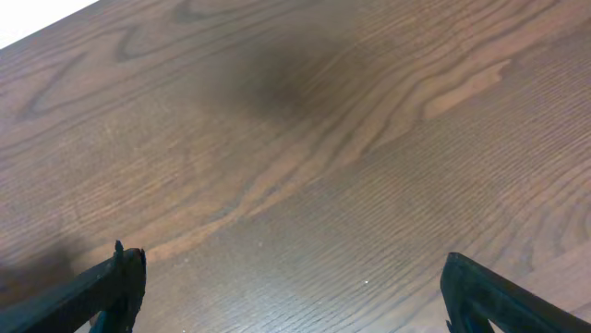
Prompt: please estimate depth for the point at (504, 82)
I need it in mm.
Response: 332 millimeters.

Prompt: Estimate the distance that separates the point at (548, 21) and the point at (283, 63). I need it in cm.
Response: 30.9 centimeters.

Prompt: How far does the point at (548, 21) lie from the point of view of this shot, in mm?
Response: 343 millimeters.

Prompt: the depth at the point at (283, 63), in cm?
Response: 35.6 centimeters.

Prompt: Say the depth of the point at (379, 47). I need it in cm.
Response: 35.1 centimeters.

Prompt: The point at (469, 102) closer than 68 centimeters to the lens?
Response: Yep.

